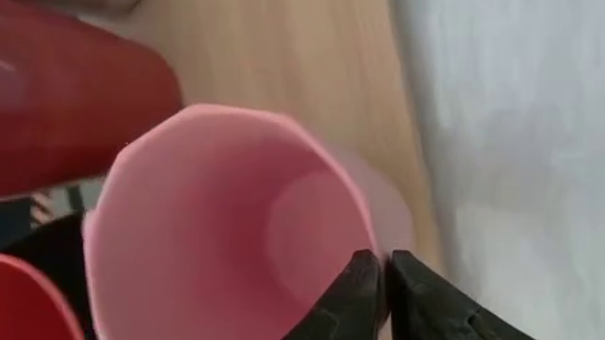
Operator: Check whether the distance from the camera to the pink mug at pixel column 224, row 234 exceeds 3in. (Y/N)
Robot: Y
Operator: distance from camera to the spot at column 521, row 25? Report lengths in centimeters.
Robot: roughly 22.7cm
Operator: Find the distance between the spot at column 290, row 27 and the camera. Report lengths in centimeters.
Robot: roughly 23.6cm
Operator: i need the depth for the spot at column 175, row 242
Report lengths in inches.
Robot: roughly 5.7in
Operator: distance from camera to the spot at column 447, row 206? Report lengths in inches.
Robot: roughly 9.9in
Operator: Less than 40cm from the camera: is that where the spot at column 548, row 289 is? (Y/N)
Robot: Y
